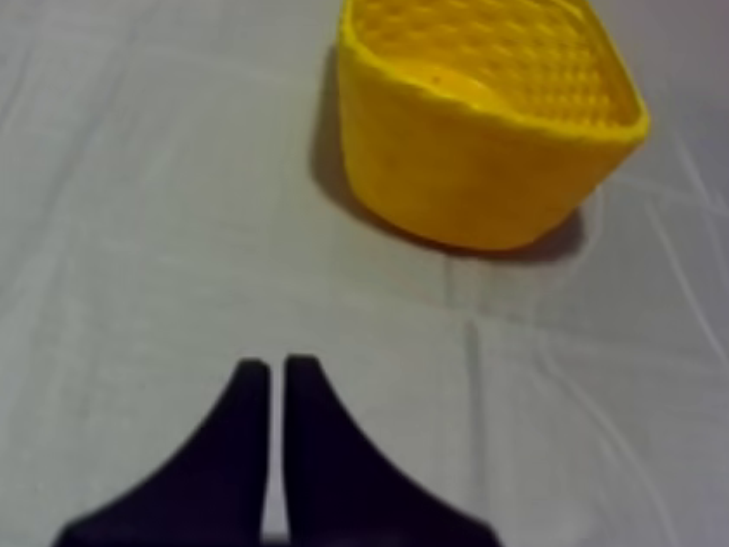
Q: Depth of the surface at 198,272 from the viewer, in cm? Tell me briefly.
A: Close to 32.7 cm.
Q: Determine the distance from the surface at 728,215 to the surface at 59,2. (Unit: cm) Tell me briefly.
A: Somewhere around 56.8 cm.
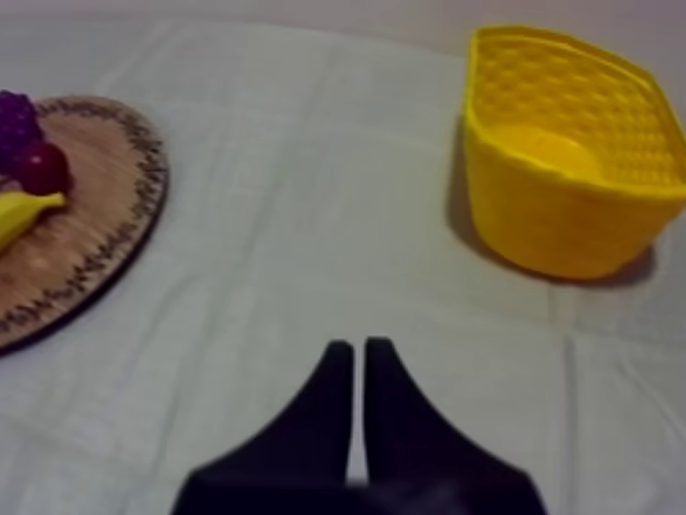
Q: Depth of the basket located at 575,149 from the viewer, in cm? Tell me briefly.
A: Close to 47.7 cm.
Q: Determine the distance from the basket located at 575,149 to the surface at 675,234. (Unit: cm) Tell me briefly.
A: Somewhere around 12.9 cm.
